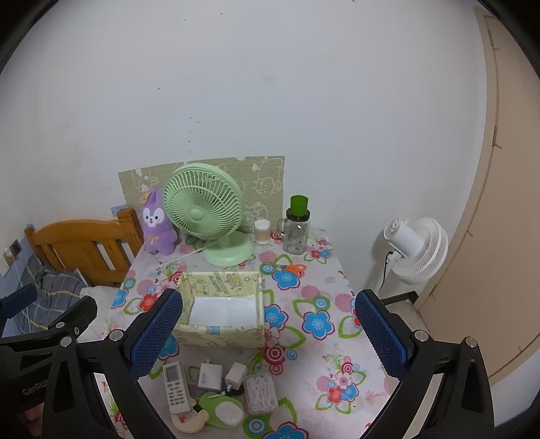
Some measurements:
**What's the depth to the surface at x=430, y=287? (in millimeters)**
1069 mm.

**What's the distance to the surface at x=410, y=216 from the camera position? (in millimeters)**
826 mm.

**How far into the scene is the surface at x=349, y=128, counting from the camera? (in millimeters)**
595 mm.

**Work out how much farther the surface at x=194, y=98 lies from the camera than the surface at x=195, y=374 does. (in millimeters)**
148 mm.

**Which is the closer of the two, the surface at x=313, y=149 or the surface at x=106, y=322?**
The surface at x=106, y=322.

**how far is the surface at x=410, y=216 from the surface at x=313, y=149 in real life
(in millimeters)**
601 mm.

**how far away is the surface at x=430, y=287 from the surface at x=195, y=374
(in millimeters)**
1457 mm.

**How far is the surface at x=106, y=322 to the surface at x=194, y=98? (in millimeters)**
705 mm.

